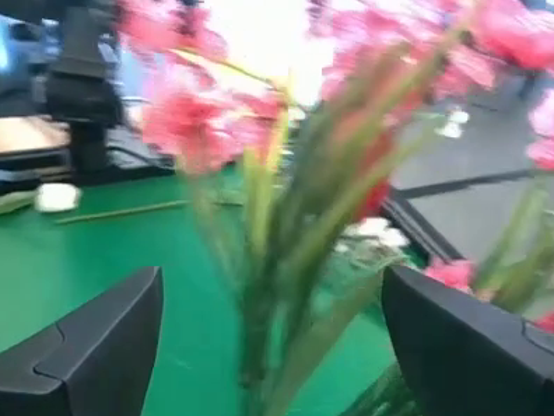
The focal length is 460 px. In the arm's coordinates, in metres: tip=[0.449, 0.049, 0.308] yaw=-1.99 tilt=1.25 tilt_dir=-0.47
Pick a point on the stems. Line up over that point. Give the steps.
Stems: at (279, 244)
Going straight down, the gripper lands: below the image
Error right in the image ≈ 0.009 m
Error up in the image ≈ 0.053 m
Image right, in the arm's axes = (cos(yaw), sin(yaw)) = (cos(-1.99), sin(-1.99)) = (-0.407, -0.913)
Image up, in the arm's axes = (-sin(yaw), cos(yaw)) = (0.913, -0.407)
Move = error right * image right + error up * image up = 0.009 * (-0.407, -0.913) + 0.053 * (0.913, -0.407) = (0.045, -0.030) m
New position = tip + move = (0.449, 0.049) + (0.045, -0.030) = (0.494, 0.019) m
Distance to move = sqrt(0.045^2 + (-0.030)^2) = 0.054 m
Lined up before moving (within 0.02 m)? 0.054 >= 0.02, so no
